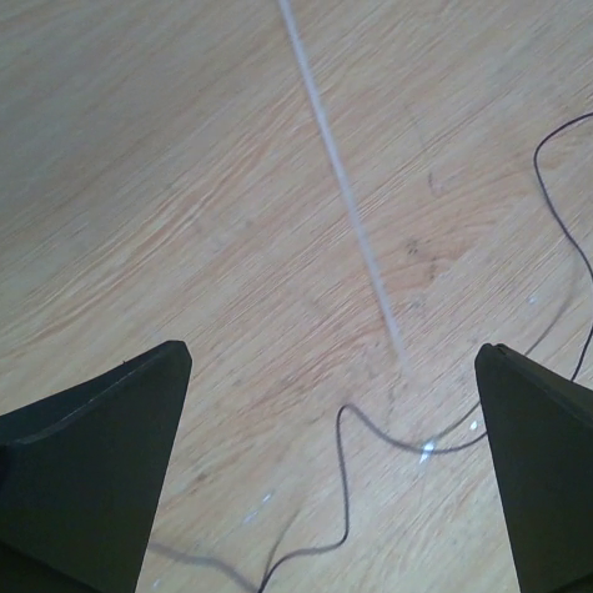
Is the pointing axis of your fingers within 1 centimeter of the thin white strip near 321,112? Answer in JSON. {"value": false}
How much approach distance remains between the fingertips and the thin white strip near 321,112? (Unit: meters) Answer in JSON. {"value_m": 0.192}
